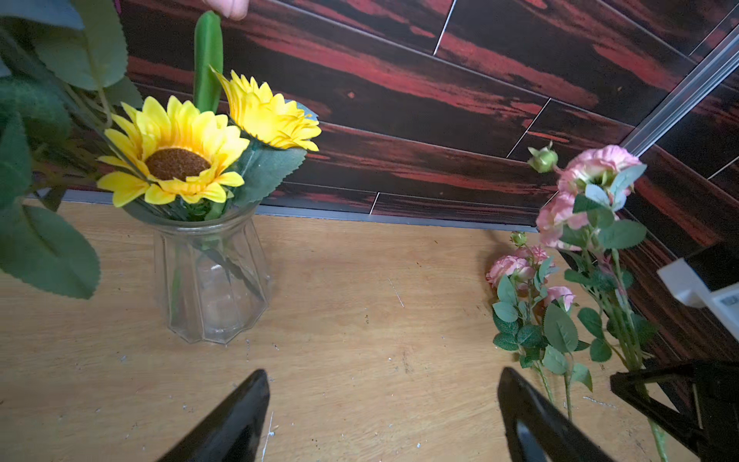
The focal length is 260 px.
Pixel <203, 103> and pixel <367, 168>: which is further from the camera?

pixel <367, 168>

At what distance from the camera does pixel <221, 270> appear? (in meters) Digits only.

0.228

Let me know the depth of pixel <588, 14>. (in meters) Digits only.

0.341

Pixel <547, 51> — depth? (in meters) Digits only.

0.363

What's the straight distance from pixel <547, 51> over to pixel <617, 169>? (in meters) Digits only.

0.210

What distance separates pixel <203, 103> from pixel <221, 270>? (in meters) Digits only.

0.127

